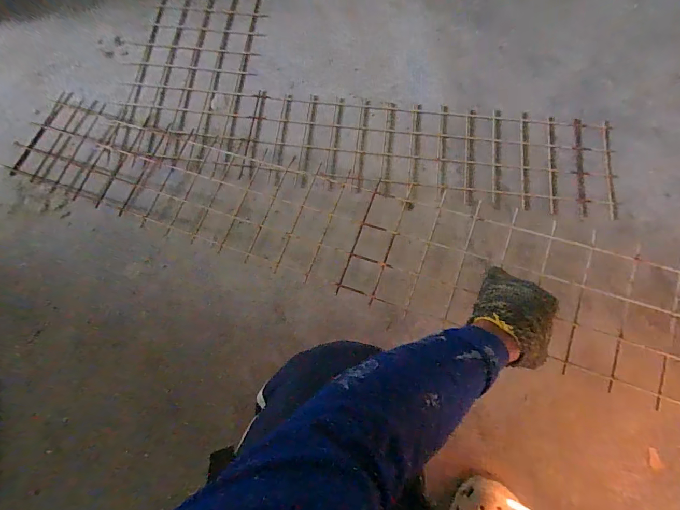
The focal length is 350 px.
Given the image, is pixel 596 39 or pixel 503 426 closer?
pixel 503 426

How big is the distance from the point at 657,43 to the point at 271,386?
1.053 metres

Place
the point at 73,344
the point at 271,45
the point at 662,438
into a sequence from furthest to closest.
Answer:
the point at 271,45 → the point at 73,344 → the point at 662,438

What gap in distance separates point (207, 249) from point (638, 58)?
999mm

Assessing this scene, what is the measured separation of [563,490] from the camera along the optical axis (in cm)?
55.0

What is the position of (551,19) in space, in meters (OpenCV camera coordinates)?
(0.474, -0.528, 0.788)

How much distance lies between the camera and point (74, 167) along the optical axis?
0.706m

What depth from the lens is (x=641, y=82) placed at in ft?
2.477

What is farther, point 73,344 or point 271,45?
point 271,45

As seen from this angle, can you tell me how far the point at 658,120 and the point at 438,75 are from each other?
0.456 metres

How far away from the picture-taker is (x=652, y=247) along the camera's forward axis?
25.27 inches

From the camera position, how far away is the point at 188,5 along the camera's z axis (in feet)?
2.656

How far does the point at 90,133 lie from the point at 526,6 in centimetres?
100.2

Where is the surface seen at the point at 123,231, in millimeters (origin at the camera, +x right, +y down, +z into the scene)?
(-395, -43, 640)

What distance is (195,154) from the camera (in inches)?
27.41

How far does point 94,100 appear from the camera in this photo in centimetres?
74.7

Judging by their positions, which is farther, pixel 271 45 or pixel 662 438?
pixel 271 45

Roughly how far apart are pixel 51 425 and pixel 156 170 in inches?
18.44

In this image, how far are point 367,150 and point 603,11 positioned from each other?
0.656m

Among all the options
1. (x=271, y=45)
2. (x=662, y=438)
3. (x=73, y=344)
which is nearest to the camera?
(x=662, y=438)

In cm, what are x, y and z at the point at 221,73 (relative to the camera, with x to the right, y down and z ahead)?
(-26.2, -39.9, 77.3)

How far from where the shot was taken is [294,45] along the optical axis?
79.3 centimetres

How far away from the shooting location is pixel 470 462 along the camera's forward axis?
55.4cm
